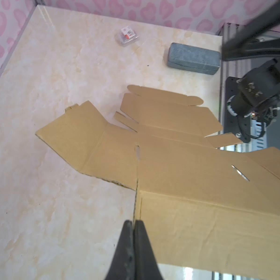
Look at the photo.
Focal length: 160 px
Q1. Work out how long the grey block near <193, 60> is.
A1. about 165 mm

